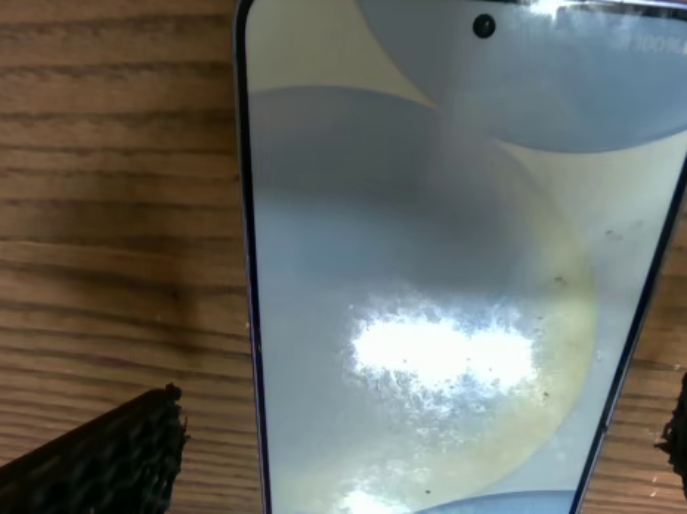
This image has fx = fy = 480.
<question>Hey, is the phone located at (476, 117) within 3 centimeters of your fingertips right now?
A) No
B) Yes</question>
<answer>A</answer>
